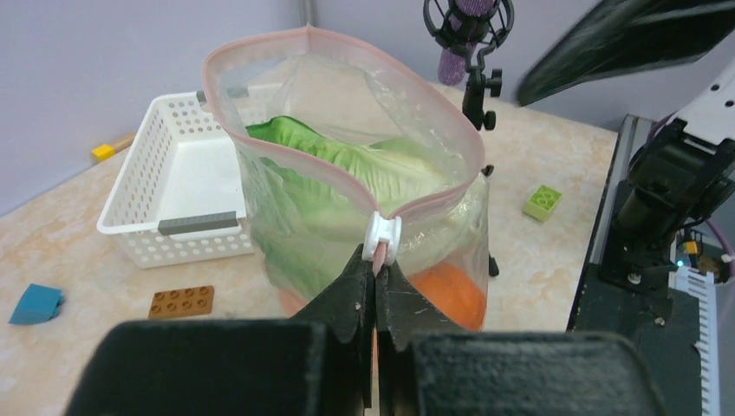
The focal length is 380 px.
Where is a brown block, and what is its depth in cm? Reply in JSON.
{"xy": [181, 300], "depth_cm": 41.1}
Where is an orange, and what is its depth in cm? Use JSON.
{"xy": [445, 295], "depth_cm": 17.7}
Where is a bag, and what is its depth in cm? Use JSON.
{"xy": [438, 229], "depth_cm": 16.3}
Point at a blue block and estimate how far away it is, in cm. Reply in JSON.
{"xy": [37, 303], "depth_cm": 39.4}
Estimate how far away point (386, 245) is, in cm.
11.5
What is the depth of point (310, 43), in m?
0.222
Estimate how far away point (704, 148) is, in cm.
36.4
